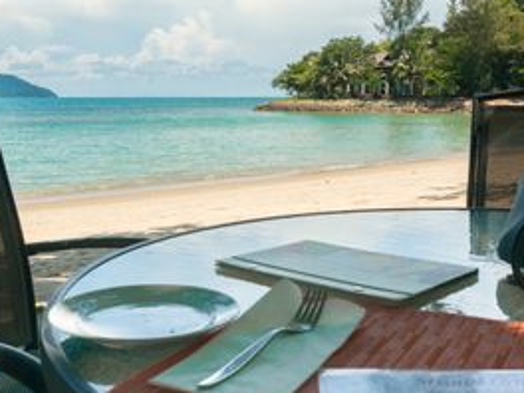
<question>How long is the white ceramic plate physically?</question>
<answer>Approximately 162 mm.</answer>
<question>Estimate how far from the lens the green folder is.</question>
<answer>Approximately 889 mm.</answer>
<question>Between the wooden placemat @ x=360, y=350 and the green cloth napkin @ x=272, y=358, what's the distance?</question>
<answer>Approximately 73 mm.</answer>
<question>Quick one: depth of the green cloth napkin?</question>
<answer>Approximately 623 mm.</answer>
